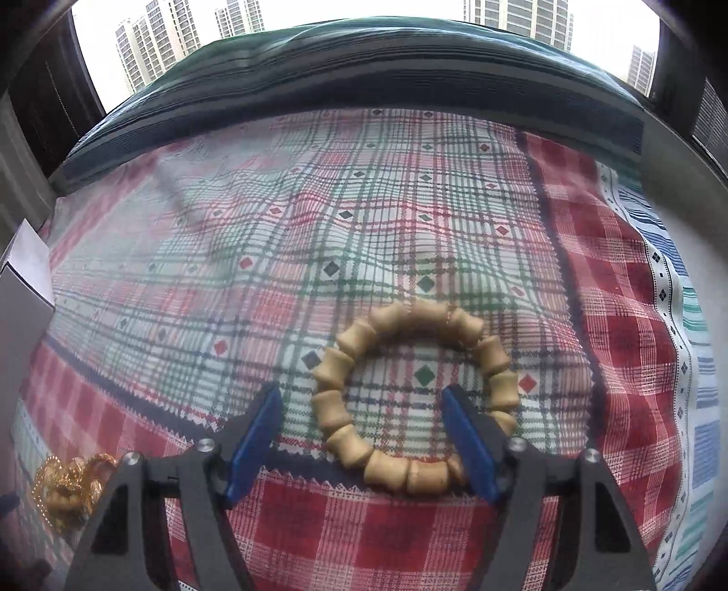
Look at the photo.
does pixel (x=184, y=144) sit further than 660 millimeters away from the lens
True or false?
false
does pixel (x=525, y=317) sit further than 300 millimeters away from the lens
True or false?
false
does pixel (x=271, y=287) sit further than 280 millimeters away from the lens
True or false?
false
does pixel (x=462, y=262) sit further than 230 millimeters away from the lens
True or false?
false
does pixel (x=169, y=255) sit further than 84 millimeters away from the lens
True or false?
true
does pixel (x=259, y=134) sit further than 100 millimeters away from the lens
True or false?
true
